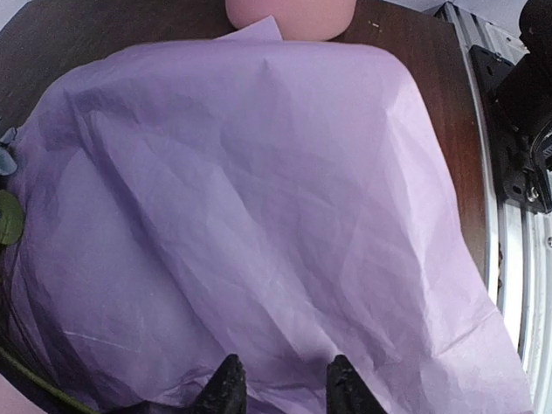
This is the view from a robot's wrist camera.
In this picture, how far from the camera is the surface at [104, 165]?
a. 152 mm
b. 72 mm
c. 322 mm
a.
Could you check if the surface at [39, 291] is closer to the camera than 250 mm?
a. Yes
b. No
a.
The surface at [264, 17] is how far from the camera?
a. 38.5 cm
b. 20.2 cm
b.
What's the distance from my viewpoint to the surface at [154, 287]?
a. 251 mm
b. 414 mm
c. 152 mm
c.
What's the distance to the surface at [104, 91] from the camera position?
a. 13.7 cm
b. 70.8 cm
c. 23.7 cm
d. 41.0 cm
a.
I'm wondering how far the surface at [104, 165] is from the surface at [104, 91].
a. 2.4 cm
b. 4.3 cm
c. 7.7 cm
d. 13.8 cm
b.
